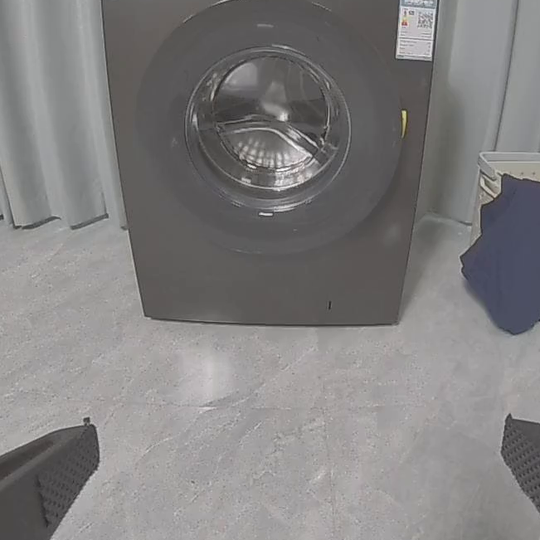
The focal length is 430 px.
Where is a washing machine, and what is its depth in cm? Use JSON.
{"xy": [267, 43], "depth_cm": 70.6}
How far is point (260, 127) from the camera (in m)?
0.828
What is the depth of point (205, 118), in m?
0.782
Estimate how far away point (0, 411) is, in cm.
70.6
